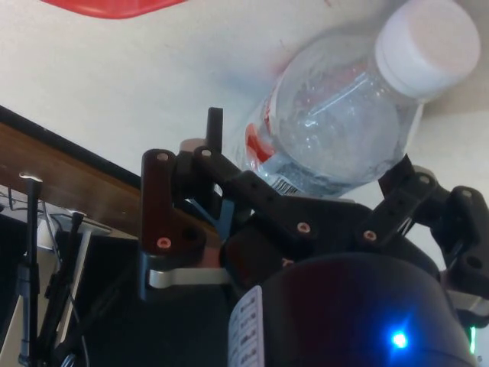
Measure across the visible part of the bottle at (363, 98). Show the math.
Actual span ≈ 6.3 cm
Endpoints: (304, 50), (411, 136)
Span in pixels = √((411 − 304)² + (136 − 50)²) = 137 px
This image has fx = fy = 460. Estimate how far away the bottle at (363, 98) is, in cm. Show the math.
Distance = focal length × actual span ÷ span in pixels = 460 × 6.3 ÷ 137 = 21.2 cm
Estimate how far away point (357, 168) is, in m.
0.206
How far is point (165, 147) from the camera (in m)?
0.413
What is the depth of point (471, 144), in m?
0.285
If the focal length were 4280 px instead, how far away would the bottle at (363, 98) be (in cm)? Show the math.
Distance = focal length × actual span ÷ span in pixels = 4280 × 6.3 ÷ 137 = 196.8 cm
